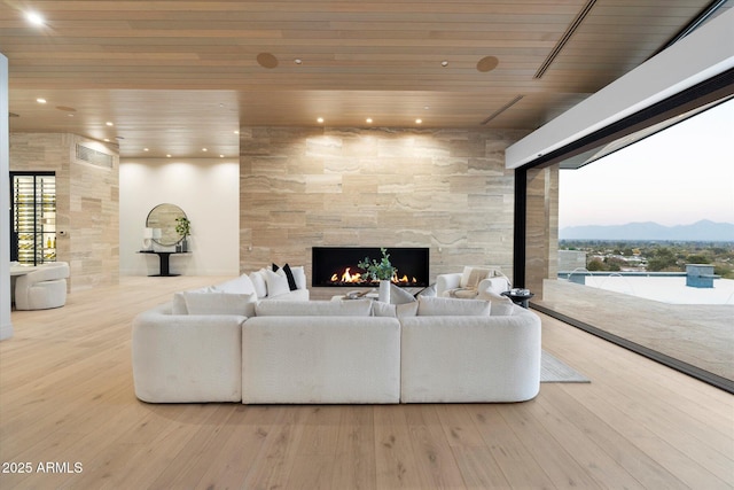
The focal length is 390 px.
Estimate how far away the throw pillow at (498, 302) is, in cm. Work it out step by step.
Edges: (477, 297), (514, 310)
Physical span ≈ 31.0 cm
Span in pixels = √((514 - 477)² + (310 - 297)²) = 39 px
Distance = focal length · physical span / span in pixels = 390 · 31.0 / 39 = 310.0 cm
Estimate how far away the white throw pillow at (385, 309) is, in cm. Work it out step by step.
Edges: (371, 308), (396, 309)
Physical span ≈ 19.0 cm
Span in pixels = √((396 - 371)² + (309 - 308)²) = 25 px
Distance = focal length · physical span / span in pixels = 390 · 19.0 / 25 = 296.4 cm
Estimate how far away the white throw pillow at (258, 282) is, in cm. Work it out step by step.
Edges: (253, 271), (265, 297)
Physical span ≈ 38.2 cm
Span in pixels = √((265 - 253)² + (297 - 271)²) = 29 px
Distance = focal length · physical span / span in pixels = 390 · 38.2 / 29 = 513.7 cm
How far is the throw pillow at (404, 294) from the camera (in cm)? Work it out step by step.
Edges: (390, 299), (415, 299)
Physical span ≈ 21.1 cm
Span in pixels = 415 - 390 = 25 px
Distance = focal length · physical span / span in pixels = 390 · 21.1 / 25 = 329.2 cm
